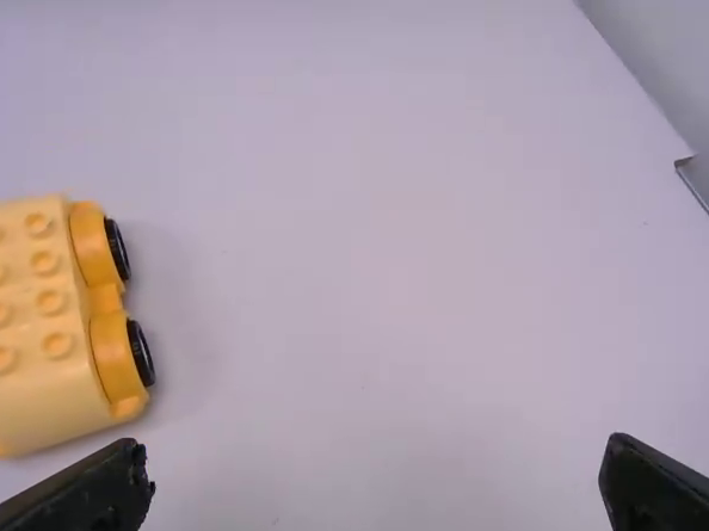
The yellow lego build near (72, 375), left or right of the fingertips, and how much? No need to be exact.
left by 10 centimetres
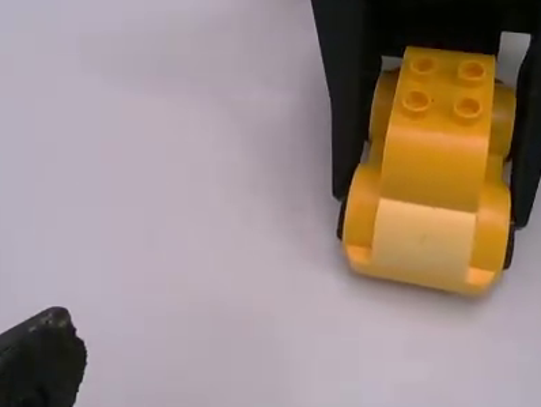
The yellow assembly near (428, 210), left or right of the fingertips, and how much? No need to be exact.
right by 3 centimetres
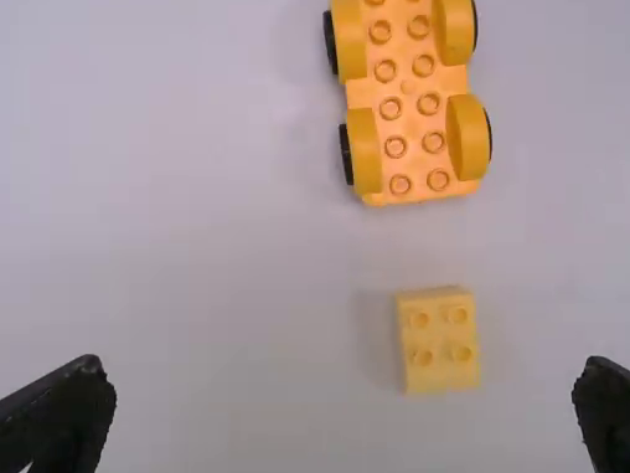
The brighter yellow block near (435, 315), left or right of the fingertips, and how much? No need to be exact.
right by 4 centimetres
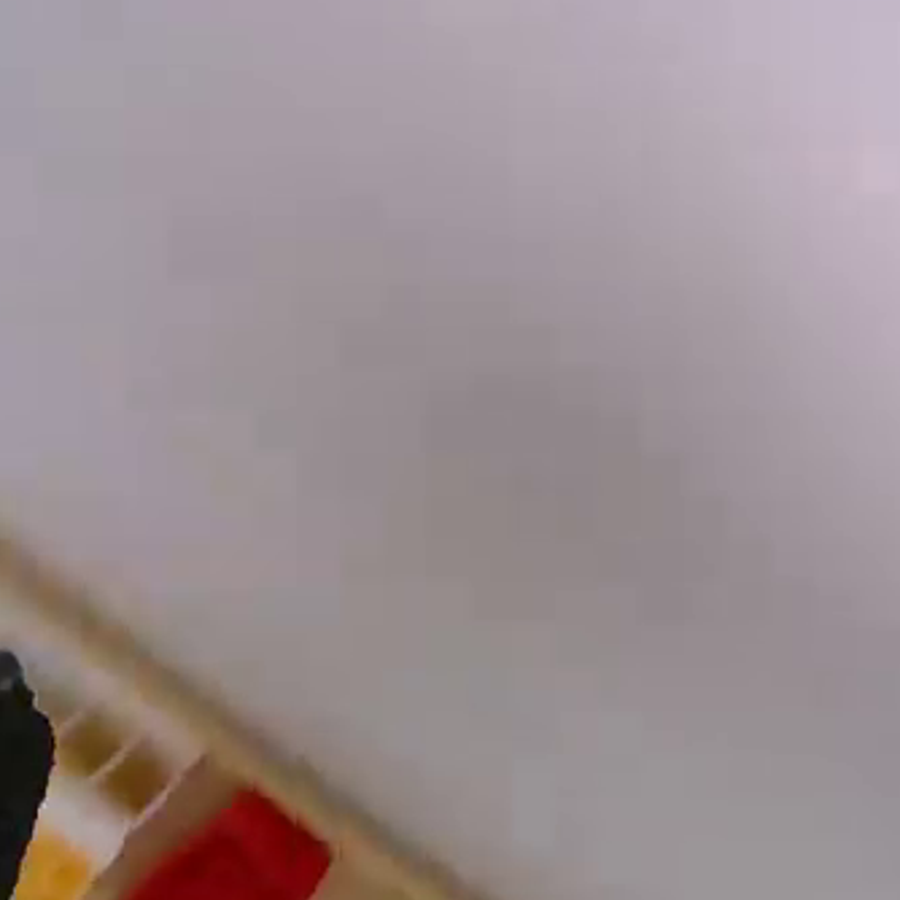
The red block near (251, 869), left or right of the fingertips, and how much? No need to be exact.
left by 7 centimetres
